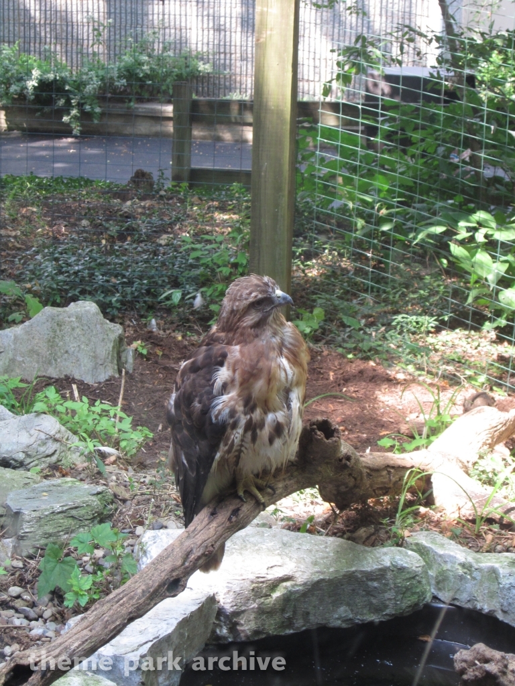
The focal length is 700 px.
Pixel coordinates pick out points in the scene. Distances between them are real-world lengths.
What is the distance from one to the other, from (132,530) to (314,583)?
3.19ft

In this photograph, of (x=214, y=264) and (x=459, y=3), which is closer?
(x=214, y=264)

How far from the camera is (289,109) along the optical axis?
166 inches

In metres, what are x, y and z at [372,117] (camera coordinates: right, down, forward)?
(0.93, -1.83, 5.66)

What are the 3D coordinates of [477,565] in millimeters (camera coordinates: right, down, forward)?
(1003, 1015, 3184)

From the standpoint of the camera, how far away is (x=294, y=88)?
420cm

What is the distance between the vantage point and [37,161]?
386 inches

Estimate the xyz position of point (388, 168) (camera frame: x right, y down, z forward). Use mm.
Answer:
(1118, -1489, 5961)

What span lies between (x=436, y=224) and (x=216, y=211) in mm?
2403

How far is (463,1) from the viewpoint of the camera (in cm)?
731

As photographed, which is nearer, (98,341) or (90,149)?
(98,341)

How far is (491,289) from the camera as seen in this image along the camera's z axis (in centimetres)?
520

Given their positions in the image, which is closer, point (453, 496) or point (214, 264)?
point (453, 496)

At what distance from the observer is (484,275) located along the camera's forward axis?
200 inches

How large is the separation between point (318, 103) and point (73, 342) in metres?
2.86

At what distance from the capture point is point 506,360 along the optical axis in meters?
5.20

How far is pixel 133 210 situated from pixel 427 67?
9.98ft

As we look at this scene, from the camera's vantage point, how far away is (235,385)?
2615 mm

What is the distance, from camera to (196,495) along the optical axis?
2.78 meters

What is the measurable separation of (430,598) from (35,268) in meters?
4.51

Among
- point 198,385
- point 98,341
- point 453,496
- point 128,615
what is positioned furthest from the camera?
point 98,341

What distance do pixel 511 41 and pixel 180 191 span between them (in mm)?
3316

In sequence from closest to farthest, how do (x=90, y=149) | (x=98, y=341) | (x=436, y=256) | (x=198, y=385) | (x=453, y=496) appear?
(x=198, y=385) < (x=453, y=496) < (x=98, y=341) < (x=436, y=256) < (x=90, y=149)
